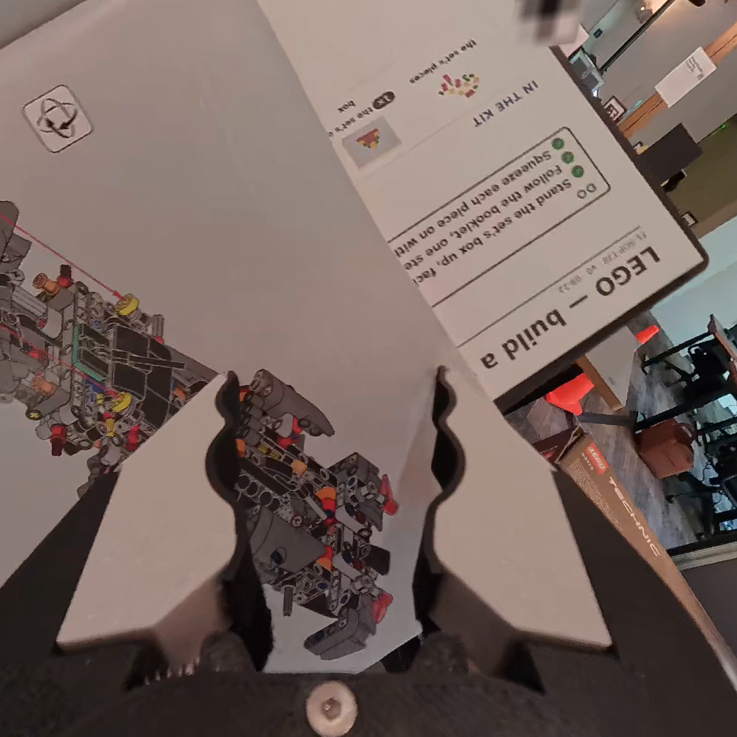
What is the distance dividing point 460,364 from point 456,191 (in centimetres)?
6.5

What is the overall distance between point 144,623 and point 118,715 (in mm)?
14

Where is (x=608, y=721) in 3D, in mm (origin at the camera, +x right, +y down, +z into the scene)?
(29, 43, 50)

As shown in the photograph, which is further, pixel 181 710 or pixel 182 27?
pixel 182 27

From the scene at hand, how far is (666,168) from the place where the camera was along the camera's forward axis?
354.0cm

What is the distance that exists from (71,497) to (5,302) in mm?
70

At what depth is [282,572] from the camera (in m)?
0.143

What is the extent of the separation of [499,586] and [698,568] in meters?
0.593

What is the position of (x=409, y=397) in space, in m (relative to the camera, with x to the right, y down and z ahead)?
(0.013, 0.011, 0.153)

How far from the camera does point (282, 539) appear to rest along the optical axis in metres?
0.144

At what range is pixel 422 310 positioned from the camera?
0.512 feet

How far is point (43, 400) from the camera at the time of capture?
0.456 ft

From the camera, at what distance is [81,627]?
0.178 feet

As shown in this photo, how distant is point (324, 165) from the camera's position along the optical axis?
155 millimetres

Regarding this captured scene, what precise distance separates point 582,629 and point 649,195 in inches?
6.55

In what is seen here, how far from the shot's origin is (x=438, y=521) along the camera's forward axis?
76 millimetres

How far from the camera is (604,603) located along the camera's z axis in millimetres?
65

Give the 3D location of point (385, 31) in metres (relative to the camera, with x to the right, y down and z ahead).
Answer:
(0.005, -0.125, 0.178)

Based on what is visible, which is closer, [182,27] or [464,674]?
[464,674]

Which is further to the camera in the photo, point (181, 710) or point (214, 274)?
point (214, 274)

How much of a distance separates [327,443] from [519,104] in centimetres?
14.5
